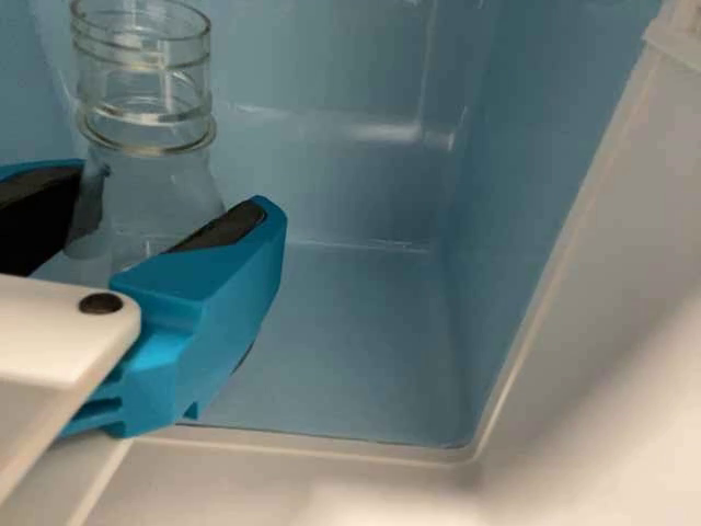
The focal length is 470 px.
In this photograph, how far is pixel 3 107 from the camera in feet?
0.75

